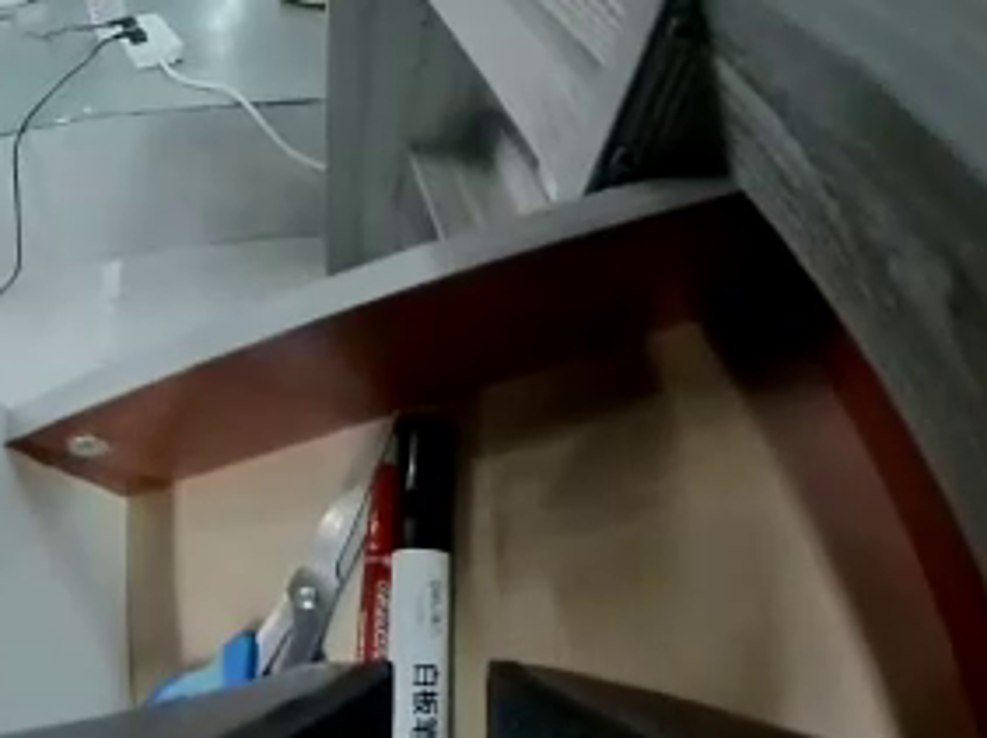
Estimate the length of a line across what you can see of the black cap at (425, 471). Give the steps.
Physical span ≈ 4.1 cm
Edges: (425, 414), (425, 547)
Apparent span = 547 - 414 = 133 px
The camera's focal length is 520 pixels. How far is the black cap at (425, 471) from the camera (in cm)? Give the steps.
Distance from the camera = focal length × physical span / apparent span = 520 × 4.1 / 133 = 16.0 cm
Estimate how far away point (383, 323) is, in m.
0.129
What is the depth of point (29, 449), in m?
0.136
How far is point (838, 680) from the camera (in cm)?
11.0
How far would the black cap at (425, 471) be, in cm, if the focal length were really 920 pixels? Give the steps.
Distance from the camera = focal length × physical span / apparent span = 920 × 4.1 / 133 = 28.4 cm
